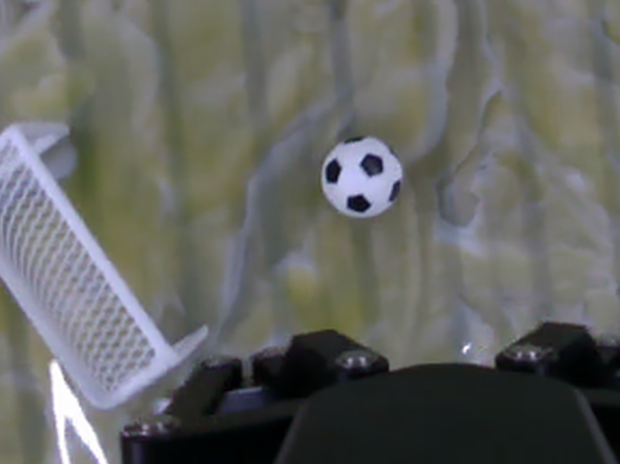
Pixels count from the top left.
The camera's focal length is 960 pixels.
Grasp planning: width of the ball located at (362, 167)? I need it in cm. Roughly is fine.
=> 3
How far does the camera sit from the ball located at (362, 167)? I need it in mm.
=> 411
